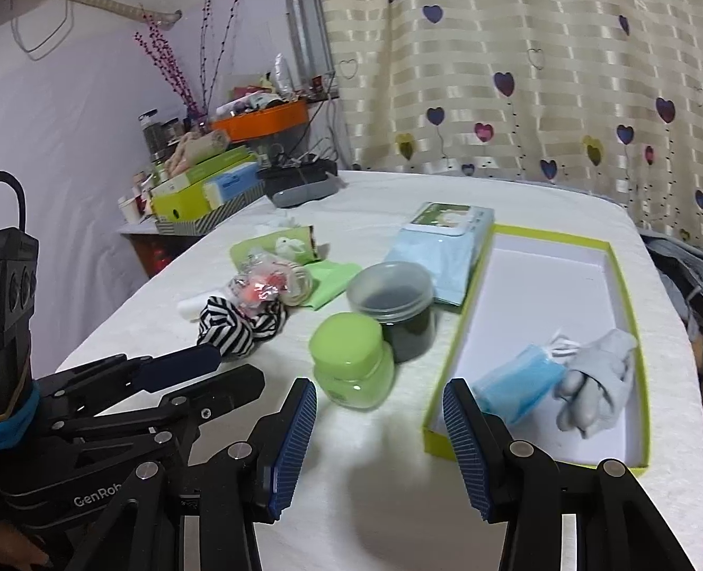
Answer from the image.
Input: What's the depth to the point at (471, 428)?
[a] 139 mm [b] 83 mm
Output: [b]
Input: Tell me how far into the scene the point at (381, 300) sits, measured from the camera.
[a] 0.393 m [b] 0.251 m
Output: [b]
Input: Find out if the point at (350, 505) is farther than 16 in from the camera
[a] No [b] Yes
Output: [a]
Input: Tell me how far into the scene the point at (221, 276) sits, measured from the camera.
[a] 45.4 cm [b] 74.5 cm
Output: [a]
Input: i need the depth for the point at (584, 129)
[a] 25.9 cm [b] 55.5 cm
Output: [b]
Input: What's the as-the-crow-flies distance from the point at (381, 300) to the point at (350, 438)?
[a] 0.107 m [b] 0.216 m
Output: [a]
